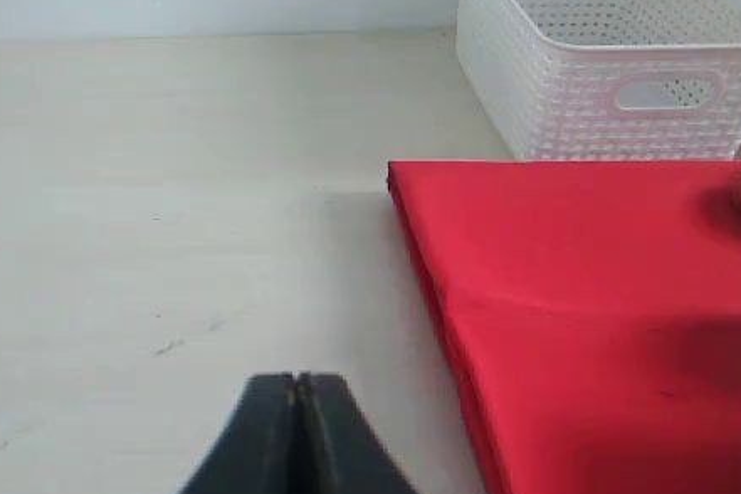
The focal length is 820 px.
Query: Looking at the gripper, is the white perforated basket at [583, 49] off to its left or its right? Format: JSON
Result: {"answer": "right"}
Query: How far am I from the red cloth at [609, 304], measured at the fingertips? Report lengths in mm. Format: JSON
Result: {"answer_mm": 306}
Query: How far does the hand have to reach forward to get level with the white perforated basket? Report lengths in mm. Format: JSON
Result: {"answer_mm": 344}
